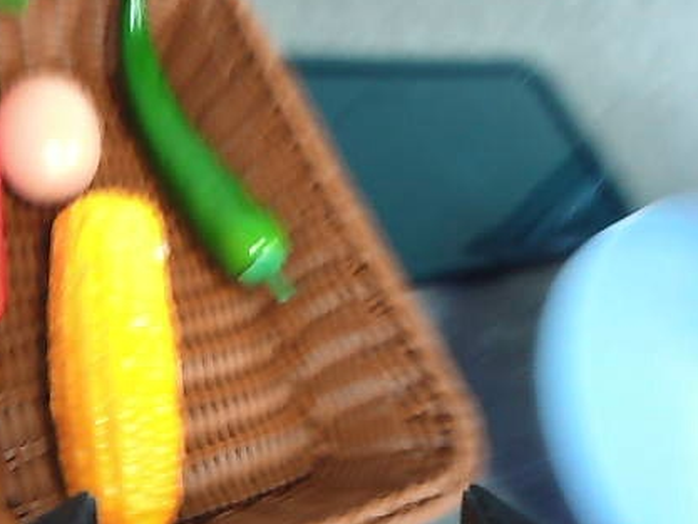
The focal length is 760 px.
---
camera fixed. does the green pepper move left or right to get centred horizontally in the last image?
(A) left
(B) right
(B)
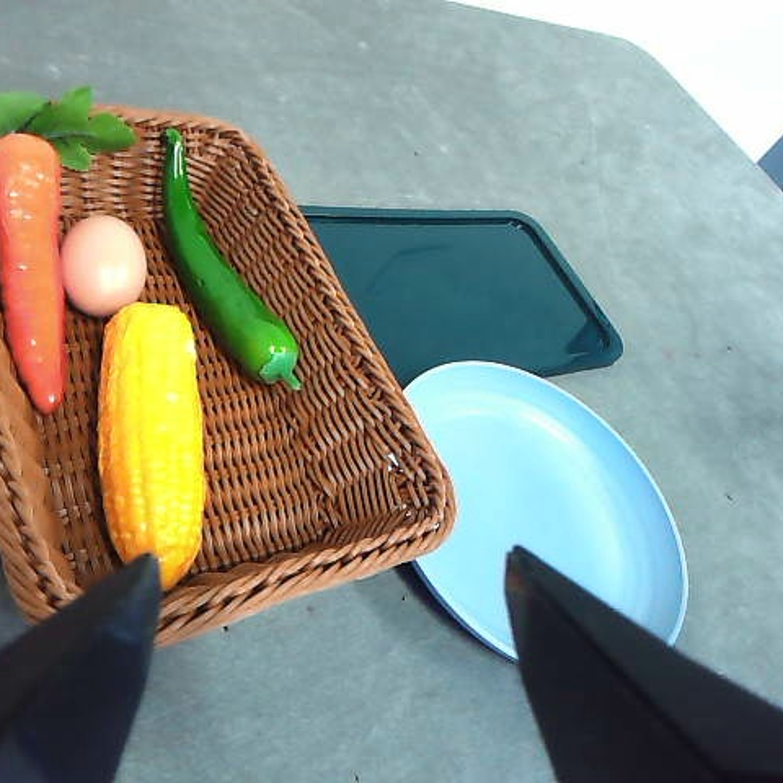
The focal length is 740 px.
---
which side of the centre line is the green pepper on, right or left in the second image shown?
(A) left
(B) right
(A)
